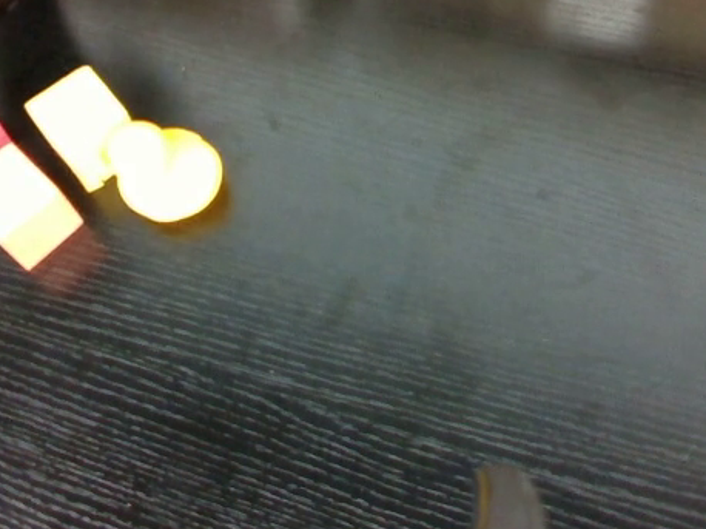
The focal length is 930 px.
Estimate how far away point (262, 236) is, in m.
0.45
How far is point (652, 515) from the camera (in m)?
0.40
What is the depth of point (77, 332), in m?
0.44
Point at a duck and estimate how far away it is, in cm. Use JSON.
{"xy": [165, 170], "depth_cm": 43.8}
